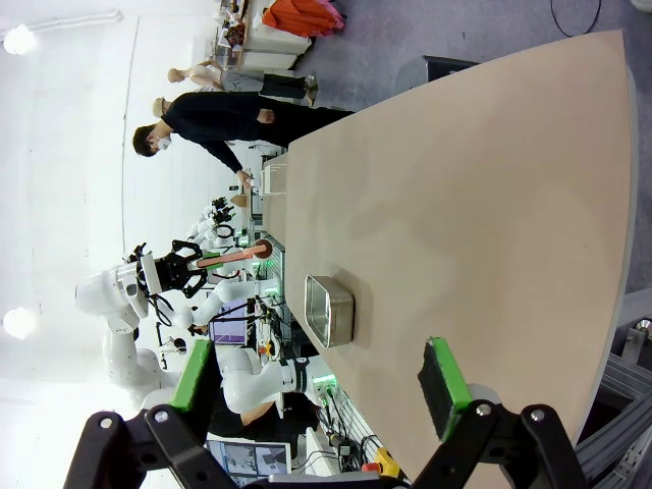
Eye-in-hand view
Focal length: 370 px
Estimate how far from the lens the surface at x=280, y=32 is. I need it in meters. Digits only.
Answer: 3.53
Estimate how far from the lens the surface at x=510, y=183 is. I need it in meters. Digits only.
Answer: 0.34
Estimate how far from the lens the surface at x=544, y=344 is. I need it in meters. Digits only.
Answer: 0.29
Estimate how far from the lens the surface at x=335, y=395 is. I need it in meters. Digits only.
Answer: 1.23
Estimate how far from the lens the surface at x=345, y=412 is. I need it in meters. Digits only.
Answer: 1.18
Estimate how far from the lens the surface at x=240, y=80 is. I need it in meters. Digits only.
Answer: 3.73
